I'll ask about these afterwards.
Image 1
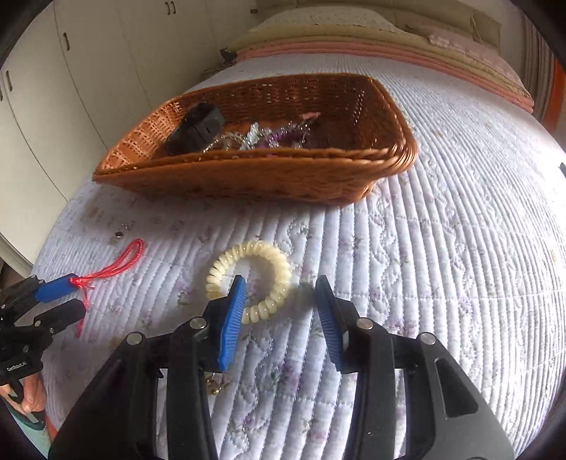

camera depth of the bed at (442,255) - 12.6cm
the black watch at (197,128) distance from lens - 18.4cm
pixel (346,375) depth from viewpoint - 9.4cm
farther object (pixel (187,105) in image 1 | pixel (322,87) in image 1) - Pixel (187,105) in image 1
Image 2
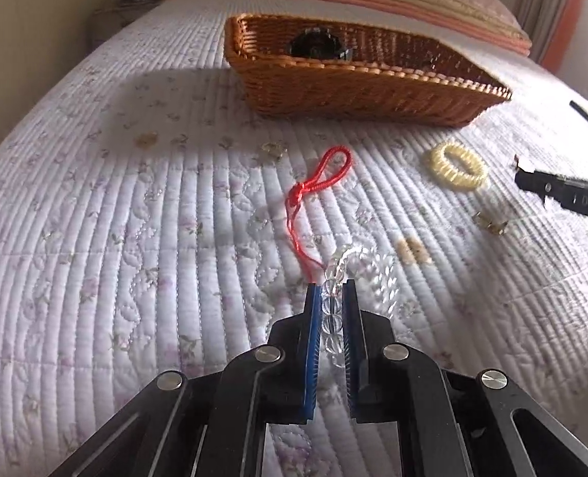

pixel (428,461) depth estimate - 4.1cm
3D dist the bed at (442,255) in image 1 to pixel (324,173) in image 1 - 10.6cm
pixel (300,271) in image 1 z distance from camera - 13.6cm
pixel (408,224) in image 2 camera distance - 19.3cm
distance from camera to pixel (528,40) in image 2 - 106.9cm
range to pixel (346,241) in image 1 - 14.5cm
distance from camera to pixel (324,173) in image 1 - 10.9cm
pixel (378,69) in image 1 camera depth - 47.8cm
